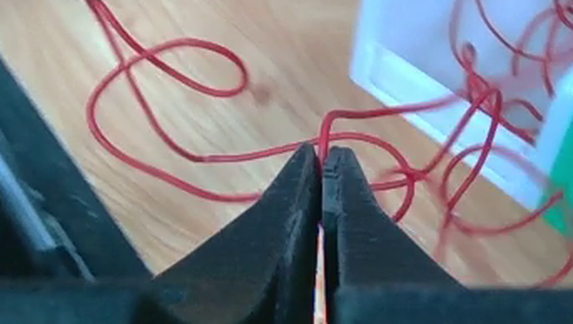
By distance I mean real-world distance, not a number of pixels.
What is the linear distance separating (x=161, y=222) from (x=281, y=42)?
0.13 metres

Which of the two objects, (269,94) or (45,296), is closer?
(45,296)

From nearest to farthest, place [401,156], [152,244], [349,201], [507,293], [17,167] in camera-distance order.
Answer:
1. [507,293]
2. [349,201]
3. [401,156]
4. [152,244]
5. [17,167]

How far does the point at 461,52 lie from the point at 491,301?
36.4 cm

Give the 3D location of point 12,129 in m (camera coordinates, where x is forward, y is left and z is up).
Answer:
(0.531, 0.193, 0.025)

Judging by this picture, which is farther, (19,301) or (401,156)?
(401,156)

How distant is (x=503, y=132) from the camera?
311 mm

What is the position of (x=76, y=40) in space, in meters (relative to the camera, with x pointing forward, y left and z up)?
(0.523, 0.150, 0.088)

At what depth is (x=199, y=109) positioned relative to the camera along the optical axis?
0.45 metres

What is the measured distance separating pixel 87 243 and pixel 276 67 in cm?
16.5

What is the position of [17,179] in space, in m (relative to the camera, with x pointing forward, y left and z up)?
(0.505, 0.179, -0.010)

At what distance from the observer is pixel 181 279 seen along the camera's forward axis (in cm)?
8.2

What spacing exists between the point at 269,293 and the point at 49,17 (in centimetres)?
51.5

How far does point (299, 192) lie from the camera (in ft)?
0.38

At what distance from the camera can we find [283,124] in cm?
42.2

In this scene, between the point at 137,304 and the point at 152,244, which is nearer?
the point at 137,304

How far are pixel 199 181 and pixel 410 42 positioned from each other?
14.9cm

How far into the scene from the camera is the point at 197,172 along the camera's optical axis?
43.6 cm

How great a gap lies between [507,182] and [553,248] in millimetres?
43

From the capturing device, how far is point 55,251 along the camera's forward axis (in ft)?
1.52

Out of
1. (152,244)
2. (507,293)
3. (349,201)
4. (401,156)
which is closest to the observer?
(507,293)

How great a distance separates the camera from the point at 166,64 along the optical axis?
1.566 feet

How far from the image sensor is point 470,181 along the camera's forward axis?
14.09 inches
